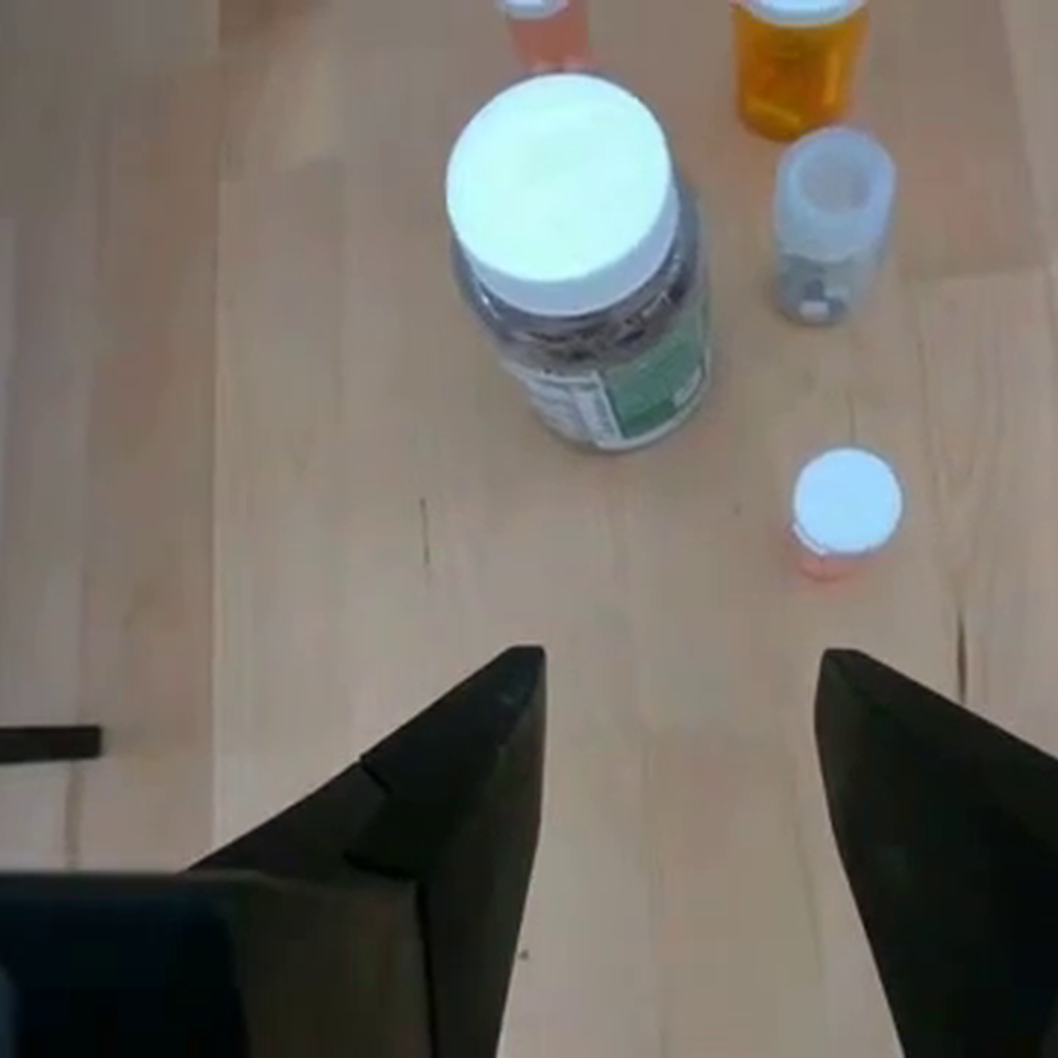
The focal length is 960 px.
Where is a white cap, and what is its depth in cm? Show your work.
Pixel: (559, 177)
Opposite edges: (525, 80), (600, 306)
Size in pixels = √((600 - 525)² + (306 - 80)²) = 238 px
Actual size ≈ 5.2 cm
Depth = focal length · actual size / size in pixels = 960 · 5.2 / 238 = 21.0 cm
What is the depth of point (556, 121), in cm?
20.6
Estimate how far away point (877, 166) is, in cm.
25.1
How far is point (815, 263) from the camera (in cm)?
26.9
